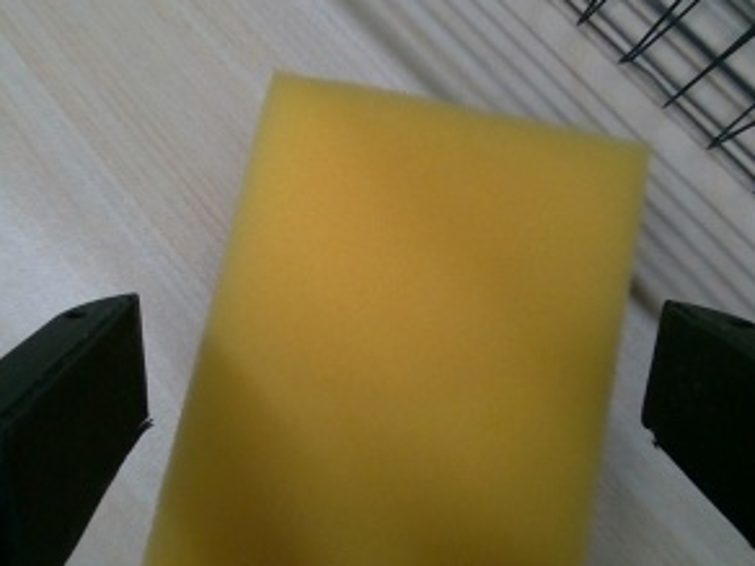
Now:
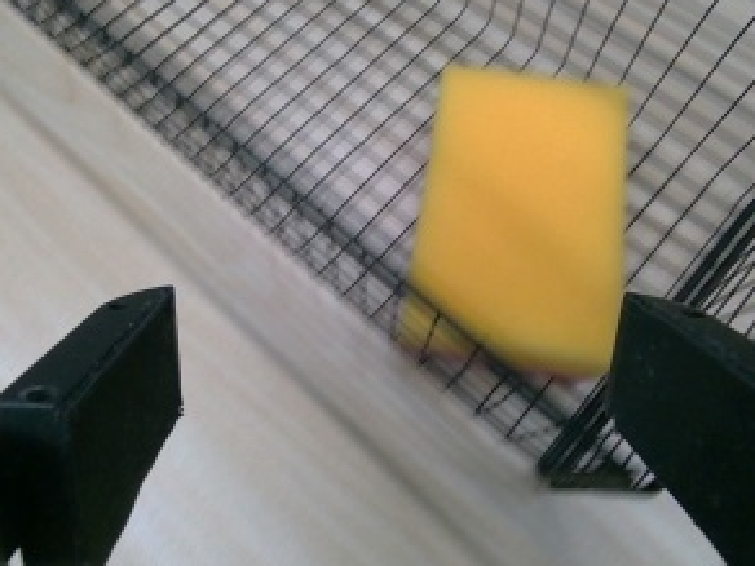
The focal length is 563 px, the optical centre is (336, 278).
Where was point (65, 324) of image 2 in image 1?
[219, 153]
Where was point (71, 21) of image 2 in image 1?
out of view
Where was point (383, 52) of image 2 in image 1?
out of view
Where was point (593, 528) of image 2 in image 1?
out of view
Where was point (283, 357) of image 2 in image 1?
hidden
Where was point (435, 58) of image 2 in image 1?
out of view
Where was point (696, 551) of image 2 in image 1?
out of view
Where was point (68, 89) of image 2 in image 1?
out of view
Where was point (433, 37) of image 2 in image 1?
out of view
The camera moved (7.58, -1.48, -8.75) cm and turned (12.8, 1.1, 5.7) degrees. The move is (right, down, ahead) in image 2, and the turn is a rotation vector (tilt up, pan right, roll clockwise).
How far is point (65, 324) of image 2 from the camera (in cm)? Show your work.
Match in image 1: (219, 153)
Lens distortion: small
Without the rotation = (219, 153) rotated by (-12.8, -1.1, -5.7) degrees = (205, 293)
Parallax in x = 205 - 65 = 140 px
Pixels from centre = 205 - 336 = -131 px
Depth = (focal length * move right - pixels from centre * move ahead) / parallax = (563 * 7.58 - (-131) * (-8.75)) / 140 = (4267.54 - 1146.25) / 140 = 3121.29 / 140 = 22.3 cm
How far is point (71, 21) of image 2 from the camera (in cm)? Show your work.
Match in image 1: out of view, so can't triangulate
Depth by eye ≈ 27.4 cm
